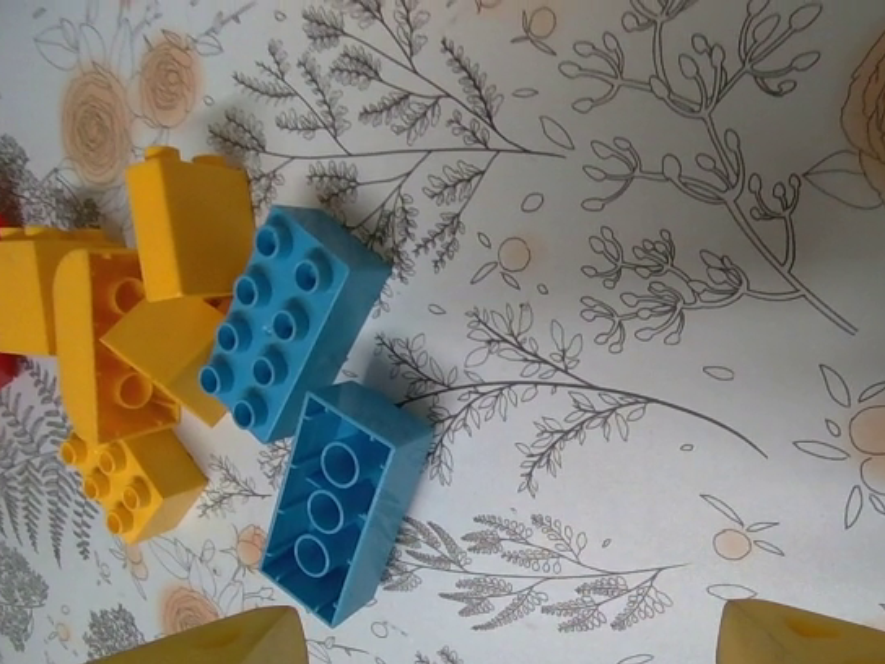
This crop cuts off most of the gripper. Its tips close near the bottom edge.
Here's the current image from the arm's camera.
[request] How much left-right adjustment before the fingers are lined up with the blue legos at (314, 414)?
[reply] left 5.3 centimeters
